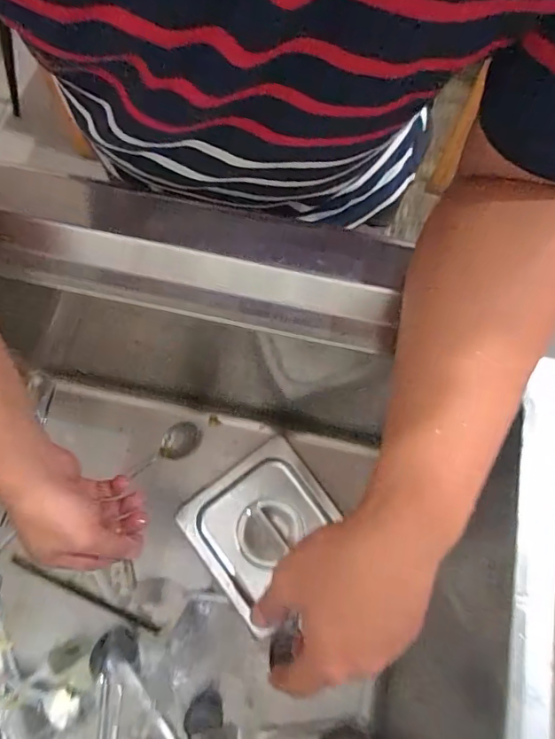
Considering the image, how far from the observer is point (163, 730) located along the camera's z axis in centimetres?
52.8

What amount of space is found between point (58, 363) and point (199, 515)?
273 millimetres

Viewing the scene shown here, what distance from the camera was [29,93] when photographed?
1.575 metres

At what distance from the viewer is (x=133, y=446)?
62.8cm

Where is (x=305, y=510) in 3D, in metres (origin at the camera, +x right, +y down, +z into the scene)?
(0.033, 0.168, 0.589)

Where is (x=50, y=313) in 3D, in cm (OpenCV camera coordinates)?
(-30.7, -7.6, 66.9)

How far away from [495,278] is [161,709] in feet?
1.792

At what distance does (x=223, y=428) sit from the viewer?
63.1cm

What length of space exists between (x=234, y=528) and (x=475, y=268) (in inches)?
16.37

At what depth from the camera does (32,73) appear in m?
1.580

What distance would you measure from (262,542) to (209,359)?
25.2cm

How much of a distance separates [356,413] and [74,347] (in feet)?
1.266

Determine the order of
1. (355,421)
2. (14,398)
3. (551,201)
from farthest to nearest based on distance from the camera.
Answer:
(355,421) > (14,398) > (551,201)

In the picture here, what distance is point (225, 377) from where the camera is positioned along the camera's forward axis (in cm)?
66.9

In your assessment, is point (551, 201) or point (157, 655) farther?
point (157, 655)

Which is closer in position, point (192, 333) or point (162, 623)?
point (162, 623)

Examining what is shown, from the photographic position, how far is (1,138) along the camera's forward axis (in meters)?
1.562

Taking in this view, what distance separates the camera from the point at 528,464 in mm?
335

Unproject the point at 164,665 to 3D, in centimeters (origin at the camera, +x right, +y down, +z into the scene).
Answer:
(-12.4, 32.6, 54.5)

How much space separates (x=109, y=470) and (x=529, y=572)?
0.474 metres

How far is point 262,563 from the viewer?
0.573 m

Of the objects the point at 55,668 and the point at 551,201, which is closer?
the point at 551,201

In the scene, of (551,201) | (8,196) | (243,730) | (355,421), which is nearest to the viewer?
(551,201)
